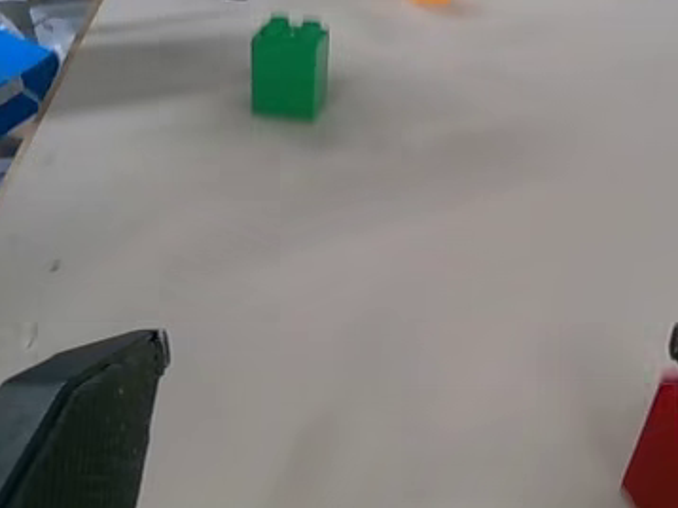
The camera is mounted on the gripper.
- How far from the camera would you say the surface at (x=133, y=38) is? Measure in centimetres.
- 48.7 cm, roughly.
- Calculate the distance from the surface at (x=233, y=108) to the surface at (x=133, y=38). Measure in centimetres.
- Roughly 12.5 cm.
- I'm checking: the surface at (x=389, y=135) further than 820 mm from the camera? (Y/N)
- N
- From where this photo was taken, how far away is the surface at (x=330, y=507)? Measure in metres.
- Looks like 0.181 m.
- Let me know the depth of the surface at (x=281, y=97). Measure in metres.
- The camera is 0.370 m from the surface at (x=281, y=97).
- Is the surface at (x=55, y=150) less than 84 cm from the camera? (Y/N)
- Y
